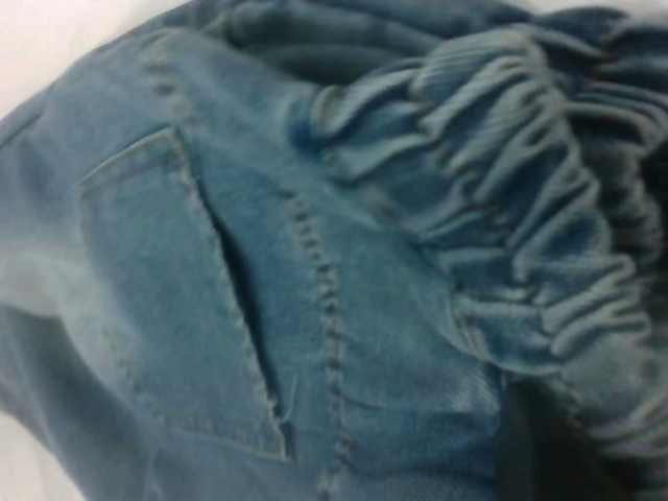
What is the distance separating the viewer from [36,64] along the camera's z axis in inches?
11.51

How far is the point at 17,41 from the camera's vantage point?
299 millimetres

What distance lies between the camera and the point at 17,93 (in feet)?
1.013
